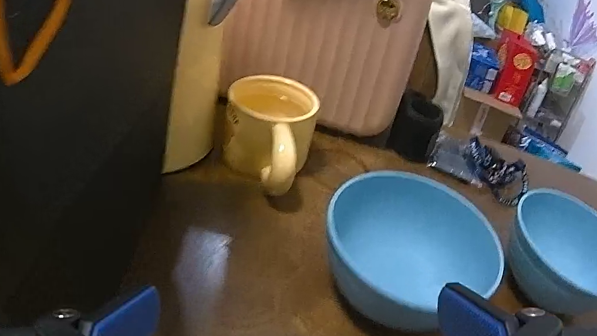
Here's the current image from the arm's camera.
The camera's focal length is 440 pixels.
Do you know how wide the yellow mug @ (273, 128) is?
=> 9.6 cm
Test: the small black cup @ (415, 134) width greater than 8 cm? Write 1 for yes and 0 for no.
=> 0
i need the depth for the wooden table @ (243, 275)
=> 37.0 cm
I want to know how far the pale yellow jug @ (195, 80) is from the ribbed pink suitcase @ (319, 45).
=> 16.8 cm
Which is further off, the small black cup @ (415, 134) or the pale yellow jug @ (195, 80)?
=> the small black cup
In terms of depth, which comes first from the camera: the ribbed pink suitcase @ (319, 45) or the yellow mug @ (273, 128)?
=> the yellow mug
